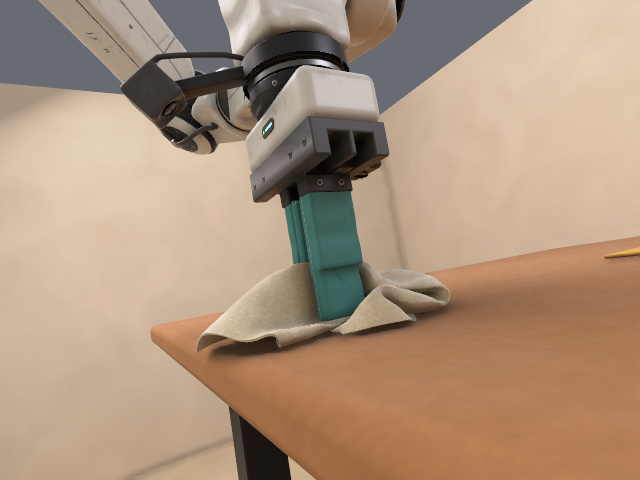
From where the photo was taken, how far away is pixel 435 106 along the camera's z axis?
2.305m

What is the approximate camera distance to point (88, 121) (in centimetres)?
185.1

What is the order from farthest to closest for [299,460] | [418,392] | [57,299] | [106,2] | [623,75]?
1. [57,299]
2. [623,75]
3. [106,2]
4. [299,460]
5. [418,392]

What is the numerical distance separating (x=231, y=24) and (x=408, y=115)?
247.7 cm

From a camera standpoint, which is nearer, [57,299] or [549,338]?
[549,338]

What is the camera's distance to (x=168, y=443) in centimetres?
177.8

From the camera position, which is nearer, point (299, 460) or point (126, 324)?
point (299, 460)

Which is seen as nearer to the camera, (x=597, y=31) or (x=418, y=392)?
(x=418, y=392)

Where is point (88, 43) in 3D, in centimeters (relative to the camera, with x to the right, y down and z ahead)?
(-26.5, -22.5, 41.7)

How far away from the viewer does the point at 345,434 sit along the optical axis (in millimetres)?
87

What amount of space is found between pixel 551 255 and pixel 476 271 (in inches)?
9.36

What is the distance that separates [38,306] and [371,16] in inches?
76.15

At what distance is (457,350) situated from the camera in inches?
4.79

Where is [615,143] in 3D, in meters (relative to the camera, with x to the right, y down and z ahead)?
(1.230, -0.402, 1.518)

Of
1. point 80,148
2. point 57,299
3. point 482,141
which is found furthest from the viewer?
point 482,141

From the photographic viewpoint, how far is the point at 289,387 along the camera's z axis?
0.121 meters

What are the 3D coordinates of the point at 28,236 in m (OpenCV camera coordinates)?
(-1.322, -0.016, 1.654)

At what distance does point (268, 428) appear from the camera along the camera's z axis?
13.2 cm

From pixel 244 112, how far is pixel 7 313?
1.765 m

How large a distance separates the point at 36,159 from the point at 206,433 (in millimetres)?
1571

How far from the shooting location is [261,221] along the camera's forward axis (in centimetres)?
221.0

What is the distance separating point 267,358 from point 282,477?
494 mm

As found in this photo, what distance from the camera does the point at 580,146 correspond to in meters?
1.630
